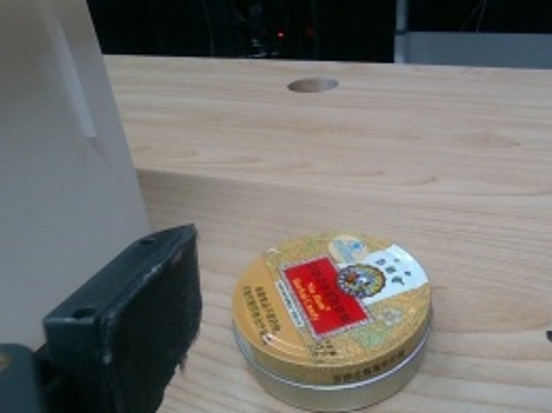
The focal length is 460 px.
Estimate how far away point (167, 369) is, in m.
0.08
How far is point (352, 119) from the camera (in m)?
0.37
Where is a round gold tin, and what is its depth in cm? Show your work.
Position in the image: (333, 319)
Endpoints: (234, 321), (430, 321)
Size in the image = 430 - 234 = 196 px
True size ≈ 6.6 cm
Depth = focal length * true size / size in the image = 460 * 6.6 / 196 = 15.5 cm
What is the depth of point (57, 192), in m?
0.16
